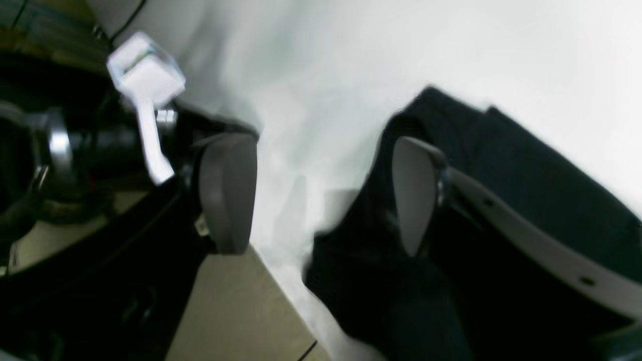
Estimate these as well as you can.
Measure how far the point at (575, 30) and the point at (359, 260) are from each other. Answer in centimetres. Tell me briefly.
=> Between the point at (575, 30) and the point at (359, 260), the distance is 27.6cm.
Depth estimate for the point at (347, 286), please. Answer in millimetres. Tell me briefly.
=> The point at (347, 286) lies at roughly 297mm from the camera.
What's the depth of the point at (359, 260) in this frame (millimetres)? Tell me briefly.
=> The distance from the camera to the point at (359, 260) is 290mm.
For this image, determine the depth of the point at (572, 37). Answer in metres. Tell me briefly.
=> The range from the camera to the point at (572, 37) is 0.222m.
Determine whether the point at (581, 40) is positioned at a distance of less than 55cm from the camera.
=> Yes.
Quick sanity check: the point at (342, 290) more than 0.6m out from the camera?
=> No.
